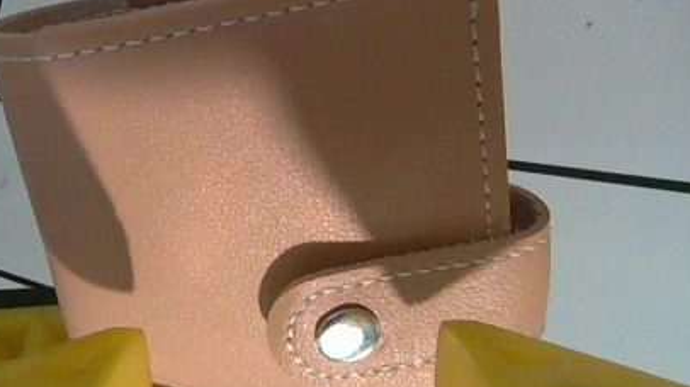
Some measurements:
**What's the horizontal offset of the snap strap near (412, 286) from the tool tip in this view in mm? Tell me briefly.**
Around 18 millimetres right.

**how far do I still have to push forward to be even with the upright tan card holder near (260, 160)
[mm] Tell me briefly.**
Approximately 11 millimetres.

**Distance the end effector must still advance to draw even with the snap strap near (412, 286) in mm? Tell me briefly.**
Roughly 7 millimetres.

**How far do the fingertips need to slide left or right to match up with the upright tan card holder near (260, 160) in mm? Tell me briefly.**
Should be 4 millimetres left.

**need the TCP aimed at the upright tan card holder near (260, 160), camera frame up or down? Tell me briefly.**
Direction: up.

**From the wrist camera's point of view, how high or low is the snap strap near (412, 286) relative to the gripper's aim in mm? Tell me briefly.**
Should be 7 millimetres up.

